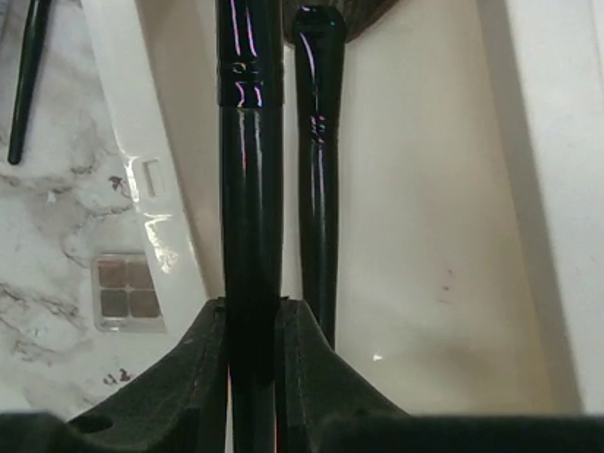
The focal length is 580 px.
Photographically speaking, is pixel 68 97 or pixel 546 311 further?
pixel 68 97

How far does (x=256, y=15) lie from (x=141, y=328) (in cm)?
31.4

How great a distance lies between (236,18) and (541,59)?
0.061 metres

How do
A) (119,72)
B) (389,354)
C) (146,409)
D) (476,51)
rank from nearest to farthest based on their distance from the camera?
(146,409), (119,72), (476,51), (389,354)

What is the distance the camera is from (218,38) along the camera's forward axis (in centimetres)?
11.7

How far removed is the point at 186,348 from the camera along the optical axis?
4.14 inches

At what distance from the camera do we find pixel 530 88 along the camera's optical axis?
11.6 cm

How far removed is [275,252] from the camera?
132 mm

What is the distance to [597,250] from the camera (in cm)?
12.1

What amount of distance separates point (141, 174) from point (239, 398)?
0.061 metres

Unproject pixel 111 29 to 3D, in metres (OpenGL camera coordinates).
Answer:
(-0.047, 0.048, -0.139)

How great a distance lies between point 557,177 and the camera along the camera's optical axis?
0.389 ft

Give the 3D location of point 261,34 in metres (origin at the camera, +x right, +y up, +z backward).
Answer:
(-0.008, 0.039, -0.115)

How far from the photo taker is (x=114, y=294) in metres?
0.383

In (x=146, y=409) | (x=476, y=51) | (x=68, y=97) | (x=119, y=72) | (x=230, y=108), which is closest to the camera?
(x=146, y=409)

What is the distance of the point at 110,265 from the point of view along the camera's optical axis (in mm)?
379

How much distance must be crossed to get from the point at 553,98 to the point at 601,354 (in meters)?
0.056

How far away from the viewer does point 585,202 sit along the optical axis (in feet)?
0.390

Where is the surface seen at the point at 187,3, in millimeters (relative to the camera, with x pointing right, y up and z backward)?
(-38, 74, -189)

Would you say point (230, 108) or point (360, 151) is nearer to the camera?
point (230, 108)

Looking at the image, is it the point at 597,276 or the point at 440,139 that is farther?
the point at 440,139

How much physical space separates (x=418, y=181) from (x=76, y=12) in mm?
266

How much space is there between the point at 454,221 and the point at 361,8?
0.080 metres
